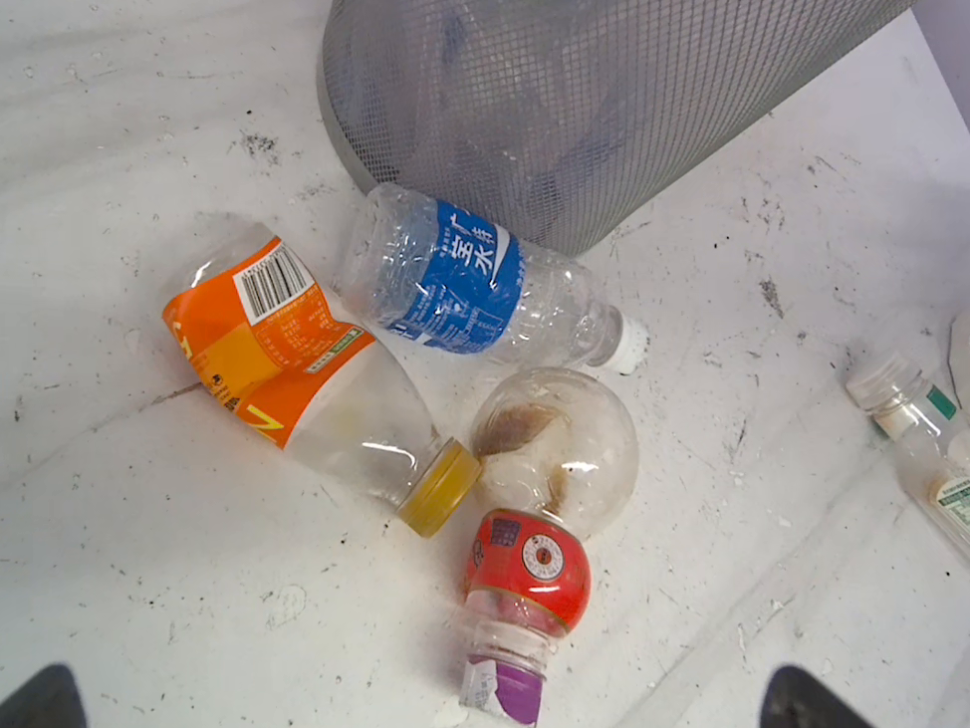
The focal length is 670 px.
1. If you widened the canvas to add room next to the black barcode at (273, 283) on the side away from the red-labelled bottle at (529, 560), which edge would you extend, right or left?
left
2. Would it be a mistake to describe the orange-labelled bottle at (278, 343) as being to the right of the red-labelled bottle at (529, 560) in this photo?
yes
